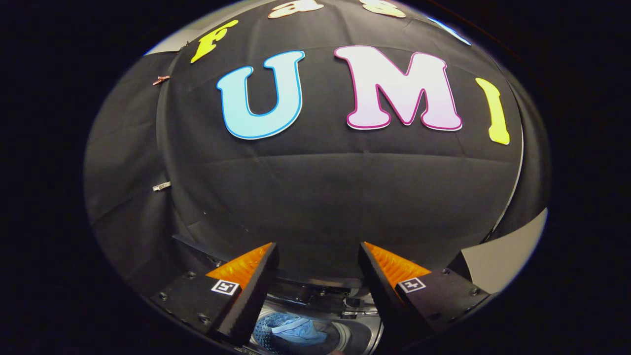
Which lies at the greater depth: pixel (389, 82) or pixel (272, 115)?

pixel (272, 115)

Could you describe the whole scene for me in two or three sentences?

A wide, round fisheye view shows colourful cutout letters on a black cloth backdrop, with some cut off or tilted near the top. Two dark gripper fingers with orange inner parts and small square black-and-white markers reach in from the bottom. Between them, a bit of blue patterned material can be seen at the lower edge.

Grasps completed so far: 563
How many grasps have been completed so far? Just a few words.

563 grasps completed

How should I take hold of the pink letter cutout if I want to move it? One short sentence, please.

Hold it gently by its edges so the flat cutout doesn't bend.

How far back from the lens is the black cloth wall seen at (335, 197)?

45.8 cm

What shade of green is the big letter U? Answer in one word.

Blue

